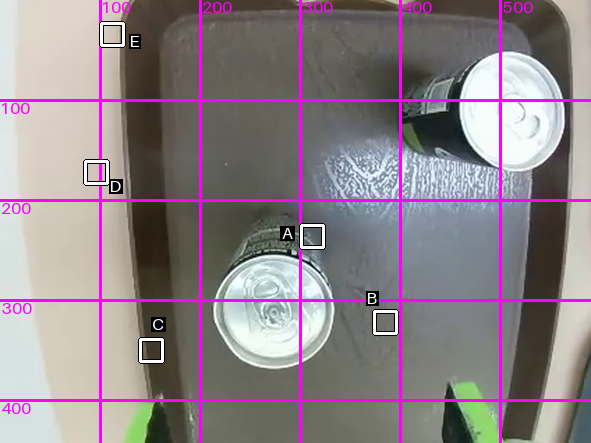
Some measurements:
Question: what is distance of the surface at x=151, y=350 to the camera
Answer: 32.1 cm or so.

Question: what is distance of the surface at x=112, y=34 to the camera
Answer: 30.5 cm.

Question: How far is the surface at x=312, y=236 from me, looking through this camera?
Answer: 32.8 cm from the camera.

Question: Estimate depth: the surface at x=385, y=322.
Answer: Close to 34.1 cm.

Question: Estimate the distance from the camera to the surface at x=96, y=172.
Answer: Approximately 32.1 cm.

